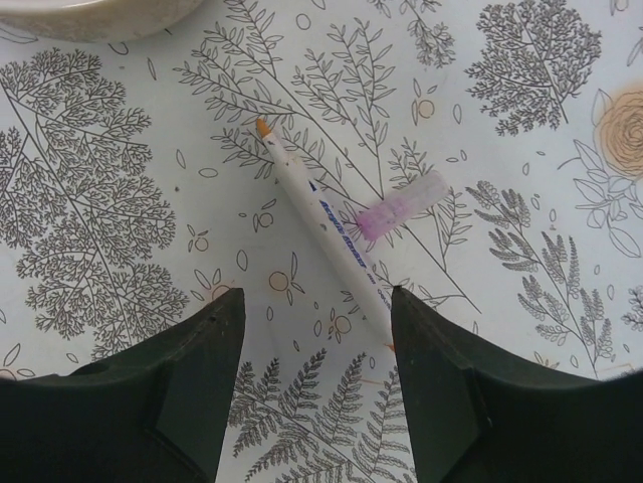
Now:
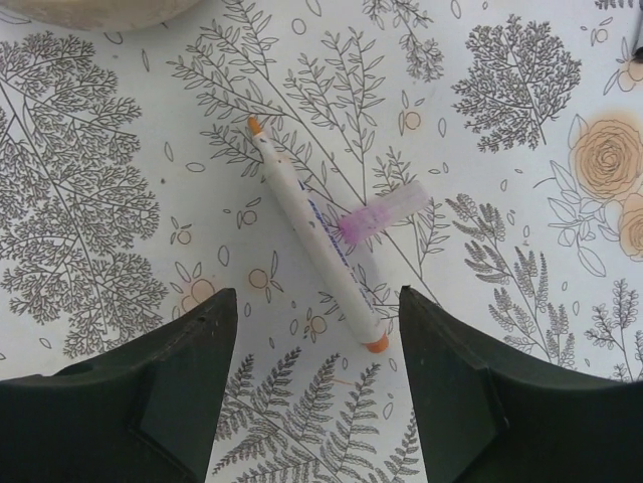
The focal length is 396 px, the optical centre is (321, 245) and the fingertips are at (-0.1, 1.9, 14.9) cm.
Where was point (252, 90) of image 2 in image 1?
[260, 90]
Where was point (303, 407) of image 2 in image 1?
[332, 409]
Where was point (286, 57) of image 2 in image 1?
[293, 54]
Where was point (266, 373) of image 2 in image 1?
[293, 377]
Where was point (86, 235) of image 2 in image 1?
[105, 249]
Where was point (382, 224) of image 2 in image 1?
[401, 218]
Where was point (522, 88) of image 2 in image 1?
[539, 66]
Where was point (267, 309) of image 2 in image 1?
[290, 311]
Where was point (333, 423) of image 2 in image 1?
[363, 423]
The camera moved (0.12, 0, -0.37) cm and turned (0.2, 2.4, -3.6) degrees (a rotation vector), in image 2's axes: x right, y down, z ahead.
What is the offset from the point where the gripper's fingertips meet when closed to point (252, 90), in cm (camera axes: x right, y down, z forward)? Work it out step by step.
Same point in image 1: (260, 90)
Lens distortion: small
Without the rotation = (260, 90) rotated by (-0.2, -2.4, 3.6) degrees = (253, 86)
Disparity in y = 86 − 90 = -4 px, too small to triangulate
Depth ≈ 16.4 cm
Right of the camera = (x − centre x) × depth ÷ focal length = (252 − 321) × 16.4 ÷ 396 = -2.9 cm
Down from the camera = (y − centre y) × depth ÷ focal length = (90 − 245) × 16.4 ÷ 396 = -6.4 cm
From the fingertips = (right, down, depth) − fingertips = (-2.9, -6.4, 16.4) − (-0.1, 1.9, 14.9) = (-2.8, -8.3, 1.5) cm
Between the fingers? no
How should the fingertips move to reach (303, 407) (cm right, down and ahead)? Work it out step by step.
Same point in image 1: (332, 409)
Lens distortion: small
Without the rotation = (332, 409) rotated by (-0.2, -2.4, 3.6) degrees = (305, 411)
Disparity in y = 411 − 407 = 4 px, too small to triangulate
Depth ≈ 17.9 cm
Right of the camera = (x − centre x) × depth ÷ focal length = (303 − 321) × 17.9 ÷ 396 = -0.8 cm
Down from the camera = (y − centre y) × depth ÷ focal length = (407 − 245) × 17.9 ÷ 396 = 7.3 cm
From the fingertips = (right, down, depth) − fingertips = (-0.8, 7.3, 17.9) − (-0.1, 1.9, 14.9) = (-0.7, 5.4, 3.0) cm
Between the fingers? no
